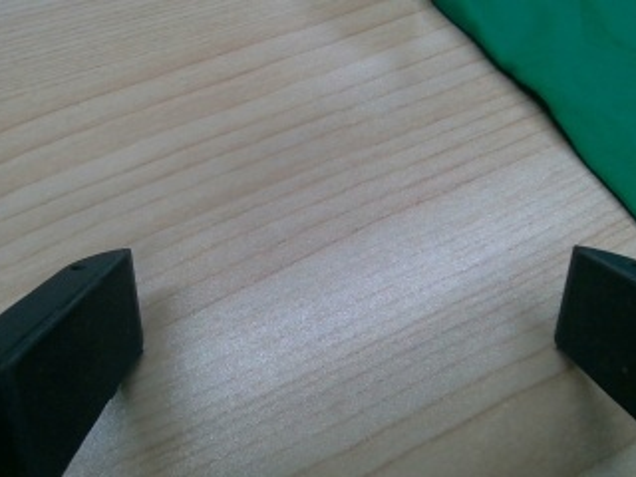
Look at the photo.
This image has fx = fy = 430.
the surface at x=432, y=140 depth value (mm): 123
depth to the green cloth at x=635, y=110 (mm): 125
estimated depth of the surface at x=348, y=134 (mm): 123
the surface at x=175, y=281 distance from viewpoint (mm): 102
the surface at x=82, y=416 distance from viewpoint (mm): 66
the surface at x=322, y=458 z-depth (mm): 86
